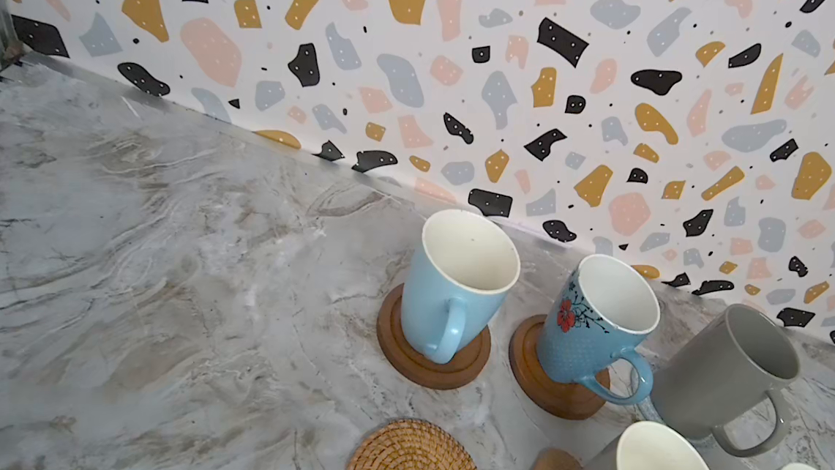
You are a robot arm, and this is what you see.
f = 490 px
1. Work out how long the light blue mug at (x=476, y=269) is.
Roughly 11.8 centimetres
